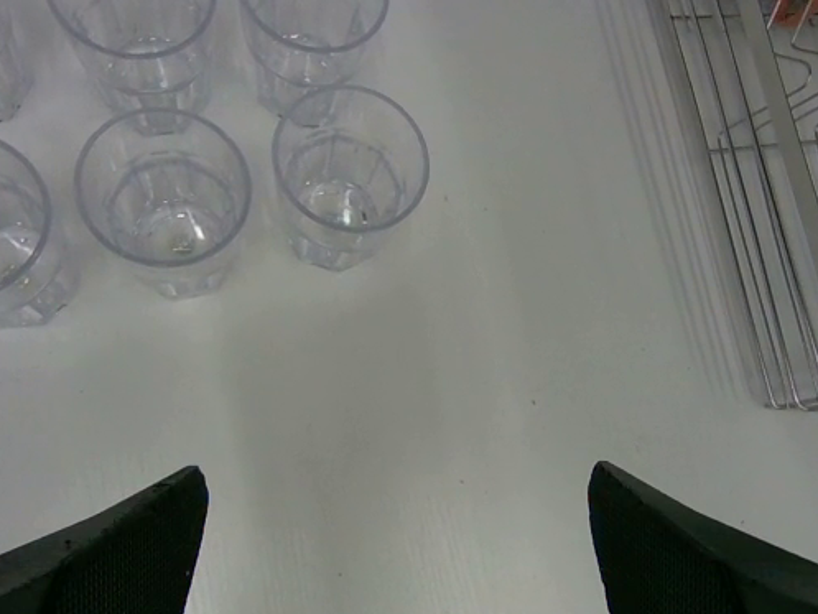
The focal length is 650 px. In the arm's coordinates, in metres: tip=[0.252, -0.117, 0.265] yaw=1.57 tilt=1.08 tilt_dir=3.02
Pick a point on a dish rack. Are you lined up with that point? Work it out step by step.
Dish rack: at (812, 247)
Spot straight below the gripper: (304, 505)
Gap right in the picture ≈ 0.288 m
Gap up in the picture ≈ 0.148 m
Picture right, in the arm's axes = (cos(yaw), sin(yaw)) = (cos(1.57), sin(1.57)) = (0.001, 1.000)
Picture up, in the arm's axes = (-sin(yaw), cos(yaw)) = (-1.000, 0.001)
Move = gap right × picture right + gap up × picture up = 0.288 × (0.001, 1.000) + 0.148 × (-1.000, 0.001) = (-0.148, 0.288) m
New position = tip + move = (0.252, -0.117) + (-0.148, 0.288) = (0.104, 0.171) m
Distance to move = √((-0.148)² + 0.288²) = 0.324 m
Lined up (within 0.02 m)? 0.324 ≥ 0.02, so no
